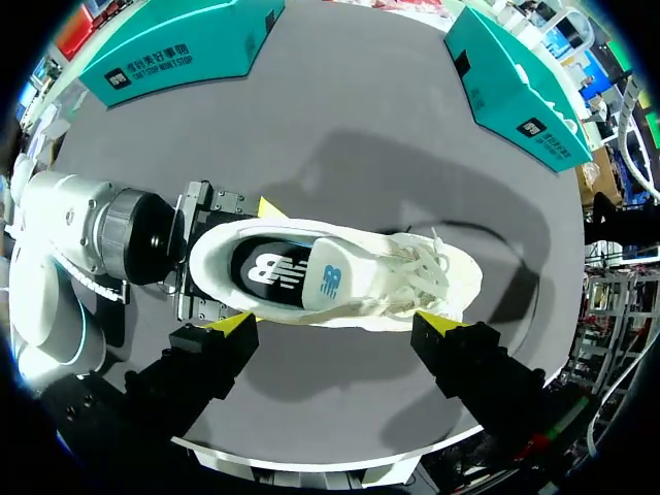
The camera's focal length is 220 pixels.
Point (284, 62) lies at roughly 26.2 centimeters from the camera.
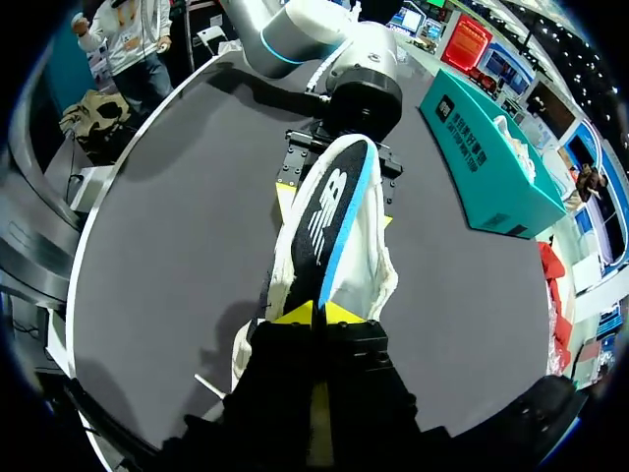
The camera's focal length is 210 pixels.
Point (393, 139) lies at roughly 35.0 centimeters from the camera.
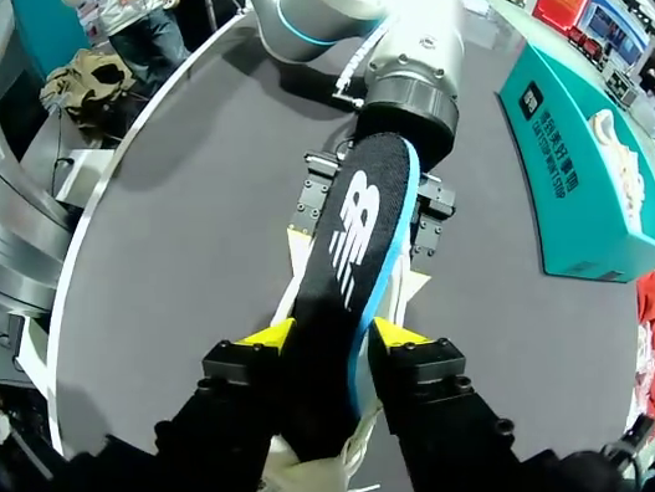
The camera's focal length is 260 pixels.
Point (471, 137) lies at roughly 32.3 centimeters from the camera.
